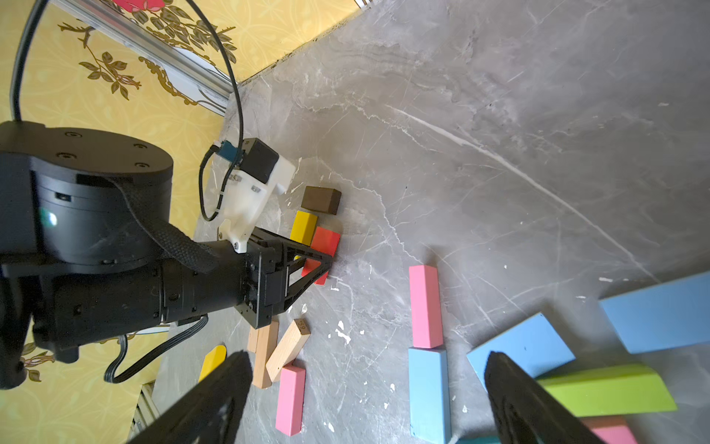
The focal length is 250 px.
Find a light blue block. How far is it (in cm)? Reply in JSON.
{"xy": [430, 410], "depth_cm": 19.4}
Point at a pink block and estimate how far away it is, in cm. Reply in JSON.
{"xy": [427, 332], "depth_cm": 19.6}
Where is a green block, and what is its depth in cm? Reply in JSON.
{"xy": [622, 389], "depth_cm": 13.0}
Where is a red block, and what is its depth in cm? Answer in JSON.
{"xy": [326, 239], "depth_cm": 30.4}
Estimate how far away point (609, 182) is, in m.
0.173
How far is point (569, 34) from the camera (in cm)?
20.8
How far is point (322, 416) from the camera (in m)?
0.271
